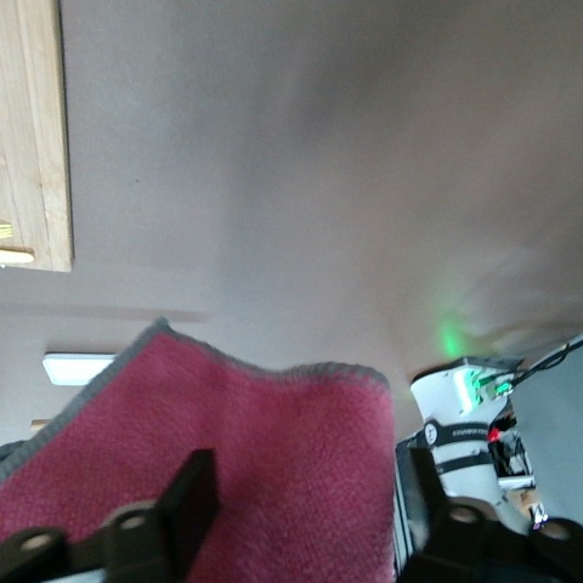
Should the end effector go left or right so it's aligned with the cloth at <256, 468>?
Left
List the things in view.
Pink cloth with grey edging, black gripper fingers, white robotic device with a green light, cables, wooden panel, white rectangular object.
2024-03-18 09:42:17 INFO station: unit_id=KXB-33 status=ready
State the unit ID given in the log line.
The unit ID is KXB-33.
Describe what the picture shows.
A pink cloth with a grey border is seen close up between black gripper fingers, with a plain greyish surface, a wooden panel and a white device with a glowing green light around it.
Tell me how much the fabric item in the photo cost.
Can't tell from the photo.
